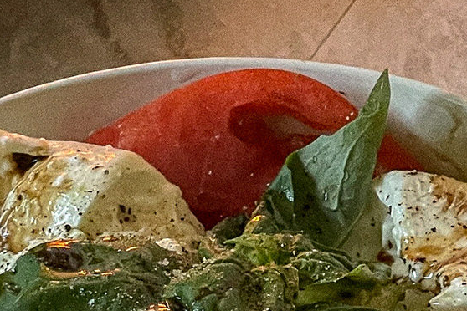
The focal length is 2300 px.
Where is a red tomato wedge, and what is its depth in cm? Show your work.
Pixel: (235, 135)
Edges: (87, 140), (392, 137)
Apparent size = sqrt((392 - 87)**2 + (140 - 137)**2) = 305 px
Real size ~ 6.6 cm
Distance from the camera = focal length * real size / apparent size = 2300 * 6.6 / 305 = 49.8 cm
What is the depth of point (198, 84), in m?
0.502
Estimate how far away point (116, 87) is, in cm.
51.1
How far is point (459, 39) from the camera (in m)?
0.660
